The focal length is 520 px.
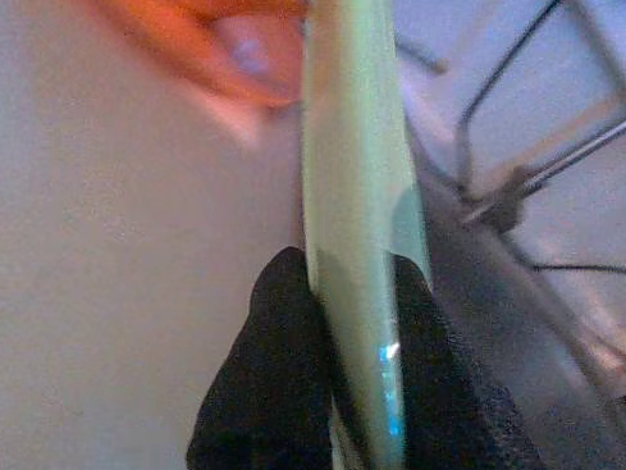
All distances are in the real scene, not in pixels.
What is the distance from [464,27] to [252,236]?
0.38 metres

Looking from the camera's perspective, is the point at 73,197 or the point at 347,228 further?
the point at 73,197

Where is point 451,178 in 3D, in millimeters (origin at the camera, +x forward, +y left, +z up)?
(594, -155, 63)

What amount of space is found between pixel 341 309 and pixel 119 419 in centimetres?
9.6

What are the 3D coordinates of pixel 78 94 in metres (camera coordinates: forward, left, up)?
(0.197, 0.091, 0.054)

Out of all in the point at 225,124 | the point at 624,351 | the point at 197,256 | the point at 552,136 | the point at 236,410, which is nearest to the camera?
the point at 236,410

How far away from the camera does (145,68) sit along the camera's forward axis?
0.24 meters

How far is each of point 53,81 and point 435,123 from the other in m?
0.44

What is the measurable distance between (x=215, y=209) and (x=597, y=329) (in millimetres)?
713

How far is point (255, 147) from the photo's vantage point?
0.921ft

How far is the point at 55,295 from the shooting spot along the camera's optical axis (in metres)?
0.14

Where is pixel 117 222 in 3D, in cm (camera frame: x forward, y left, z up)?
(17.7, 6.8, 0.4)

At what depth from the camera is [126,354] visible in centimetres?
15.0

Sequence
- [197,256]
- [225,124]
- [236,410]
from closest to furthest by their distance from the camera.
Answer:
[236,410] < [197,256] < [225,124]

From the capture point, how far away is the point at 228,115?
0.28 metres

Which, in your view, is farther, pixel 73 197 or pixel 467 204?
pixel 467 204

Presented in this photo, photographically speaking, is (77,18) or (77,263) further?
(77,18)

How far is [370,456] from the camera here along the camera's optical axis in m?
0.06

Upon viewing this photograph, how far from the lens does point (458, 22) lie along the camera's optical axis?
1.651 feet

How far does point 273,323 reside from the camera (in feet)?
0.23

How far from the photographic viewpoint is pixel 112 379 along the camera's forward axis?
142 mm

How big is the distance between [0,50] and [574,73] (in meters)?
0.52
